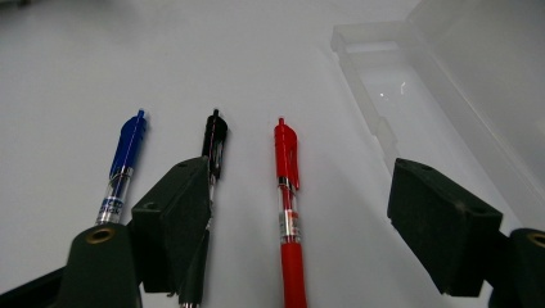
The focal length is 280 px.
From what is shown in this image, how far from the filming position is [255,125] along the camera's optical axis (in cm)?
21.5

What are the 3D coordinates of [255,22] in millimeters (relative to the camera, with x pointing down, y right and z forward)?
(-139, -18, 295)

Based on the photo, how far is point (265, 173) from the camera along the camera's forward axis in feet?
0.63

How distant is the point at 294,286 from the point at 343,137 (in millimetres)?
113

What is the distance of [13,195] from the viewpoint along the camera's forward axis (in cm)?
17.7

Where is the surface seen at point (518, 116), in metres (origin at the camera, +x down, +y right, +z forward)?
(-0.029, 0.187, 0.210)

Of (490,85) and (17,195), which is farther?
(490,85)

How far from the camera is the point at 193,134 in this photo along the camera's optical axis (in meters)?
0.21

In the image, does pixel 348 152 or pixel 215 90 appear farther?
pixel 215 90

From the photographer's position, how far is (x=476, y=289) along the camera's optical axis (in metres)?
0.07

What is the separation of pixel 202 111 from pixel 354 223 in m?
0.14

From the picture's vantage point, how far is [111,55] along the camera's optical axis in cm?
25.9

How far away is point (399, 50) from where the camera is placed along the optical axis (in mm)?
271

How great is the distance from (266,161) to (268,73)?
0.304ft

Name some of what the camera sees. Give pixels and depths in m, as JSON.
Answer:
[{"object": "blue pen", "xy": [121, 168], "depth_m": 0.179}, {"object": "black pen", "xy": [214, 145], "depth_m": 0.193}, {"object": "red pen", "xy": [287, 212], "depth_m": 0.164}]

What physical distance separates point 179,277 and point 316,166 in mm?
135

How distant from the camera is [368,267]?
0.16 metres

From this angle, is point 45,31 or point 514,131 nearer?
point 514,131
